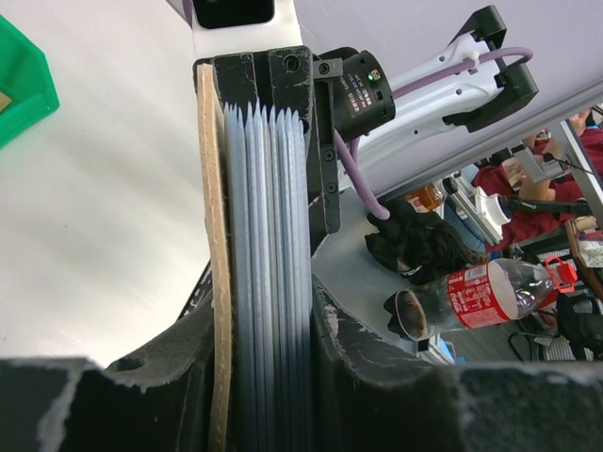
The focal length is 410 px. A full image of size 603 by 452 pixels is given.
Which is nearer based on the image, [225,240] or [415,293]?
[225,240]

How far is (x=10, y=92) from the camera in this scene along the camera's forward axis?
1.456ft

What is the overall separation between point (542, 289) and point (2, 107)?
809 millimetres

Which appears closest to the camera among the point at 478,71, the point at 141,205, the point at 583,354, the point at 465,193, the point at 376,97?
the point at 376,97

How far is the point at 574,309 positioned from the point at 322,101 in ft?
14.356

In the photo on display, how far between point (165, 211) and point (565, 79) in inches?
28.48

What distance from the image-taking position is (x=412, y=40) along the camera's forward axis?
2.484 ft

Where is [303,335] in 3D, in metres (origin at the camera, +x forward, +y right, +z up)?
(0.097, 0.000, -0.026)

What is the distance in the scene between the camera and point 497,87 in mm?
381

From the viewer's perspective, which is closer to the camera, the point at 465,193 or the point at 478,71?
the point at 478,71

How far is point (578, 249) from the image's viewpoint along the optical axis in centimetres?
305.8

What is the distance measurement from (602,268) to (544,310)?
974 millimetres

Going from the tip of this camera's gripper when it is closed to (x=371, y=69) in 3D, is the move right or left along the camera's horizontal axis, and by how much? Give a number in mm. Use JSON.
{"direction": "right", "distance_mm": 60}

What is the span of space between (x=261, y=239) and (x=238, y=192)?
0.012 meters

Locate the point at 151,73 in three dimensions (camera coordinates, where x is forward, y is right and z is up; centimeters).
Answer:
(63.0, -23.9, 24.1)

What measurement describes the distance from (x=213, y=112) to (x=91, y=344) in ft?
1.372

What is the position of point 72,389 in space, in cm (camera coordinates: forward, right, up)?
(3.1, -1.8, -1.3)

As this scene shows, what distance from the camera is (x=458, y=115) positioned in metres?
0.449

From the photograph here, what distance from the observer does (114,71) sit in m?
0.577

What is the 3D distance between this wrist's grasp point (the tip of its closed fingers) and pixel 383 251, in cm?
76.5

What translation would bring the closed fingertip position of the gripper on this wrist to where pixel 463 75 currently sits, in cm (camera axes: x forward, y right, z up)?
(22.8, 15.7, 15.5)

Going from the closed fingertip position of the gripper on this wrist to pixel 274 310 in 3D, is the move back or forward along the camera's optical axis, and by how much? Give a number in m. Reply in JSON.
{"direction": "back", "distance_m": 0.054}

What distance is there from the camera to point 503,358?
11.623 ft

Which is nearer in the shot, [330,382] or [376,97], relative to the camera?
[330,382]

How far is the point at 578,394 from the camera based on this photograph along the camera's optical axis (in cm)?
3.4

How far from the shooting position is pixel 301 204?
98mm

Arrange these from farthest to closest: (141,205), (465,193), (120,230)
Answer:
1. (465,193)
2. (141,205)
3. (120,230)
